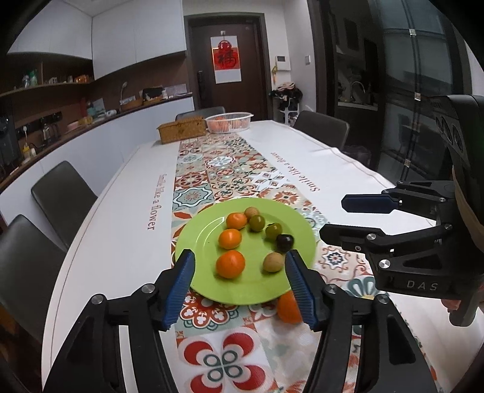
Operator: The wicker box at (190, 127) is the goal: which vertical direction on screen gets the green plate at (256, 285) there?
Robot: up
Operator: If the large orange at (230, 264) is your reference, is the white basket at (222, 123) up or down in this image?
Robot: up
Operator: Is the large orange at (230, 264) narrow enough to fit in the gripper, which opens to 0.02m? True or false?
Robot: False
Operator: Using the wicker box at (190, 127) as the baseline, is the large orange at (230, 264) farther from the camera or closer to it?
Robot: closer
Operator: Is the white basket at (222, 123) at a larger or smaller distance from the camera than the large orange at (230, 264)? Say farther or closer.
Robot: farther
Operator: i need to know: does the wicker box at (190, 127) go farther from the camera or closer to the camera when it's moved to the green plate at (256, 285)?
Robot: closer
